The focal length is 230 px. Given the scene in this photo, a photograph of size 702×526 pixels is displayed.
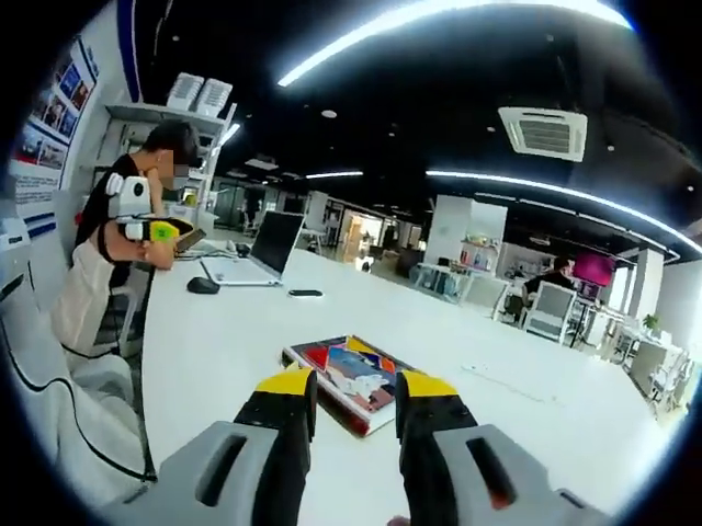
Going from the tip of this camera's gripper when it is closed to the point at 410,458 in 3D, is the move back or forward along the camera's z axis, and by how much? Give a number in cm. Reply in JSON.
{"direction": "back", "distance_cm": 6.8}

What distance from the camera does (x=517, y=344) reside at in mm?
620

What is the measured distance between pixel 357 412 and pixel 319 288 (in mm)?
621

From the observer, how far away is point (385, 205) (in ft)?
16.49

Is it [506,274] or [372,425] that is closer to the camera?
[372,425]

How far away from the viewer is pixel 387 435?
23.5cm

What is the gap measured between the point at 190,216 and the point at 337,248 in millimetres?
3644

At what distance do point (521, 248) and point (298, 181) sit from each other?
5.38 meters

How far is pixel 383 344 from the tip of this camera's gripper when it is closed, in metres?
0.40

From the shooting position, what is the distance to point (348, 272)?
1293 mm

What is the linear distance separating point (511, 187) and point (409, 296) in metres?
4.15

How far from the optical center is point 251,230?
16.734 feet

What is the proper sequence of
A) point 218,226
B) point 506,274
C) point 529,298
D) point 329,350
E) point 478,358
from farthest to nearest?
point 218,226 → point 506,274 → point 529,298 → point 478,358 → point 329,350

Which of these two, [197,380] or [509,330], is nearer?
[197,380]

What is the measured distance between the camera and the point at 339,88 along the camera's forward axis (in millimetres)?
2252

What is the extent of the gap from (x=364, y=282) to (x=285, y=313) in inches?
24.36

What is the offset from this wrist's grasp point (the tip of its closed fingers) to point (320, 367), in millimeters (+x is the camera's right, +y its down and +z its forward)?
(-65, 106, 207)

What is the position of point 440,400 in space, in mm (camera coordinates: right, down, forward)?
(35, 56, 79)

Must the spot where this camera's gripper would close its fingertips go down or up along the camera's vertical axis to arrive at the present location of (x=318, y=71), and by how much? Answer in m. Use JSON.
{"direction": "up", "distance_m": 2.301}

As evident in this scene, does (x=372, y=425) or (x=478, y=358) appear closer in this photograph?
(x=372, y=425)

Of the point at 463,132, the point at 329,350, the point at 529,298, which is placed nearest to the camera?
the point at 329,350

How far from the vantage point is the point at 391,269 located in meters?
5.06

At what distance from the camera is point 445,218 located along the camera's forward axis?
4716mm

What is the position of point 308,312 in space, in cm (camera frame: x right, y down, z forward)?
(-12.2, 12.7, 59.4)

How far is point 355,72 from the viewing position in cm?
190.1

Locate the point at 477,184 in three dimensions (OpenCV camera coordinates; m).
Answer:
(2.522, -1.653, 4.083)

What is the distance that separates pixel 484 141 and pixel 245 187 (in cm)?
511.4
